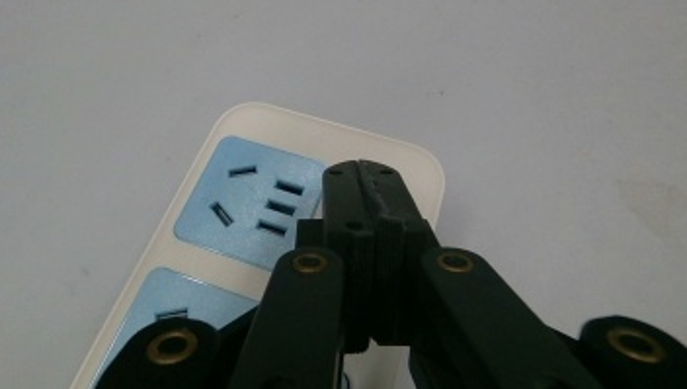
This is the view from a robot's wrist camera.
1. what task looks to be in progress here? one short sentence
The closed gripper is held over a power strip, perhaps to pick it up or interact with it.
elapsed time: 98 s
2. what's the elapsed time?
98 seconds
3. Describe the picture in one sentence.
A black gripper with closed jaws is in front of a white power strip with light blue socket panels, on a plain pale grey surface.
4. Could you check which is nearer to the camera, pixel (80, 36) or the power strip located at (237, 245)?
the power strip located at (237, 245)
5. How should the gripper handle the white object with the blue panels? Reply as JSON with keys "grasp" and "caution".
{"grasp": "close gently on the sides of the white casing", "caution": "keep the fingertips out of the slots and make sure it's unplugged first"}
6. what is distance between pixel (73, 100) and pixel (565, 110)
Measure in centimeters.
19.2 cm
